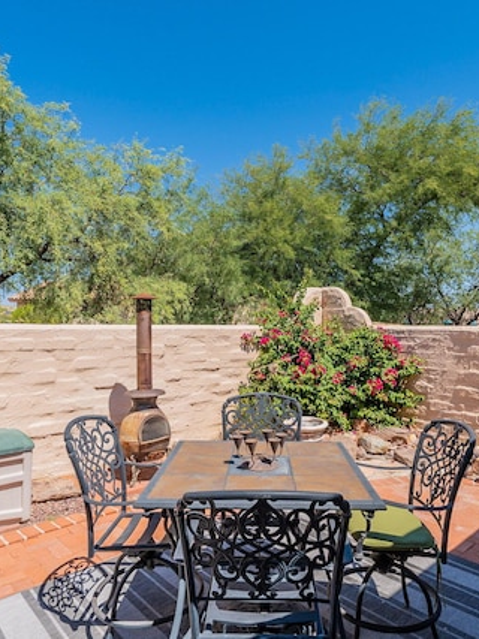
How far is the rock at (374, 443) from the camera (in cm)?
514.5
